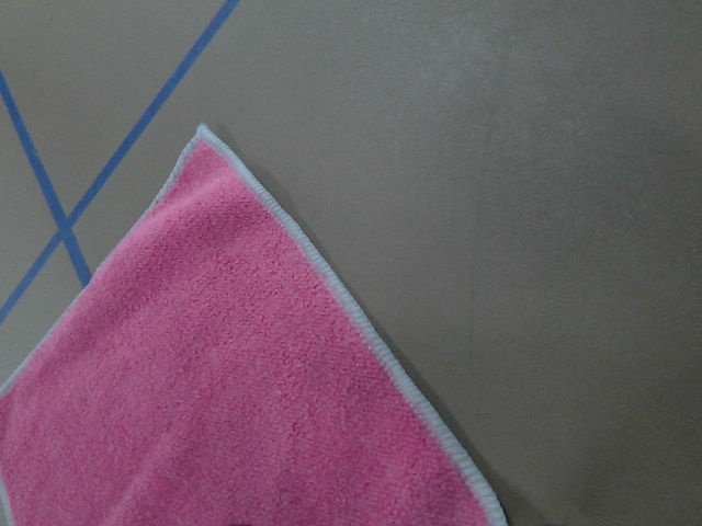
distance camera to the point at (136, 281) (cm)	28
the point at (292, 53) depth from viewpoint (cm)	26
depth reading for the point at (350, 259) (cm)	22
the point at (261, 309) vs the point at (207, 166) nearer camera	point at (261, 309)
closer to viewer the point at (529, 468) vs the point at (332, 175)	point at (529, 468)
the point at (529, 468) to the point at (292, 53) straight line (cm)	22
